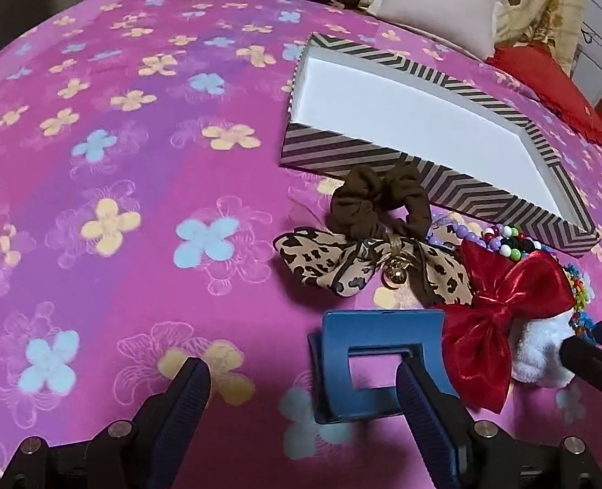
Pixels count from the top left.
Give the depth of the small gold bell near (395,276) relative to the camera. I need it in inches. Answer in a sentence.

In camera coordinates, the small gold bell near (395,276) has a depth of 7.3 inches.

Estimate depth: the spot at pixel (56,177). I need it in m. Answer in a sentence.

The range from the camera to the spot at pixel (56,177) is 0.190 metres.

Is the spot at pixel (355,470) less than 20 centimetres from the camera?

yes

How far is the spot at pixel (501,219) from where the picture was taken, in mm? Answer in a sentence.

In this image, the depth of the spot at pixel (501,219) is roughly 243 millimetres.

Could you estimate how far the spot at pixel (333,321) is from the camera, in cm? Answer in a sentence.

In this image, the depth of the spot at pixel (333,321) is roughly 13.8 centimetres.

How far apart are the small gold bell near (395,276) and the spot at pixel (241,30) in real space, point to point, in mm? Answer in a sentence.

The Euclidean distance from the small gold bell near (395,276) to the spot at pixel (241,30) measures 417 millimetres.

